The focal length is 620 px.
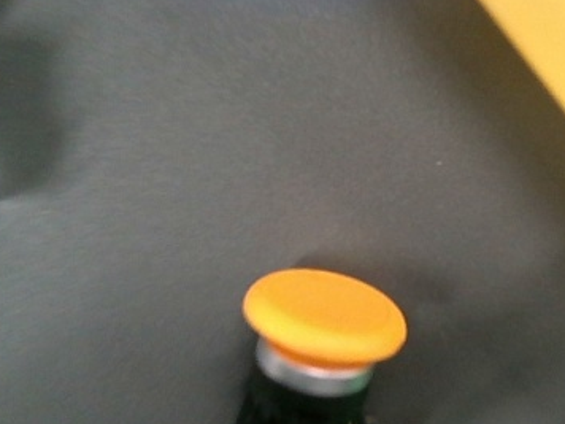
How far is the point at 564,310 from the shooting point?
0.159 metres

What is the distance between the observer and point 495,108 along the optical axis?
0.495 ft

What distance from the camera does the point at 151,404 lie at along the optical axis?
17.6 cm

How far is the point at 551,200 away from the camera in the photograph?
0.505 feet

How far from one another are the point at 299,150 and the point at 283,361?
0.053m

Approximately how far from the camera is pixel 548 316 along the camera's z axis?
16.0 cm

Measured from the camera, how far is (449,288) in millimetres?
162

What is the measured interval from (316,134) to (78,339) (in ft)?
0.282

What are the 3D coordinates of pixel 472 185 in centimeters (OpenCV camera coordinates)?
(4.9, -0.7, 15.5)

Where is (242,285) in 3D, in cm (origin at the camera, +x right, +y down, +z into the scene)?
(-1.1, 2.0, 16.7)

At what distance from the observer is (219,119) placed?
0.521 feet

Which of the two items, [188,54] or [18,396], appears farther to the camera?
[18,396]

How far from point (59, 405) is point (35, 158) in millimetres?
70

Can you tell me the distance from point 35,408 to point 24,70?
0.092 meters

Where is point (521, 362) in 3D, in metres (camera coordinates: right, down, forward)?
(0.067, 0.042, 0.164)

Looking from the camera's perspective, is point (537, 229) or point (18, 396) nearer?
point (537, 229)

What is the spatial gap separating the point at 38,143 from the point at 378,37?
0.089 metres

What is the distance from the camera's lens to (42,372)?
177mm

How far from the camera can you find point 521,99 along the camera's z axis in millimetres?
150

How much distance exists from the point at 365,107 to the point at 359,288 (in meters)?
0.046
